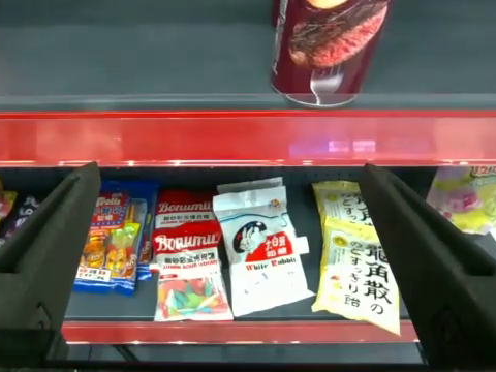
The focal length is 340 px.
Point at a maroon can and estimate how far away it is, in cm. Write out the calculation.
Pixel: (322, 47)
Edge pixels: (274, 53), (371, 53)
Size in the image = 371 − 274 = 97 px
Physical size ≈ 6.0 cm
Depth = focal length × physical size / size in the image = 340 × 6.0 / 97 = 21.0 cm
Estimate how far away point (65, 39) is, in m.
0.320
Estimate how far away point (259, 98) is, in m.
0.241
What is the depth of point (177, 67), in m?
0.274
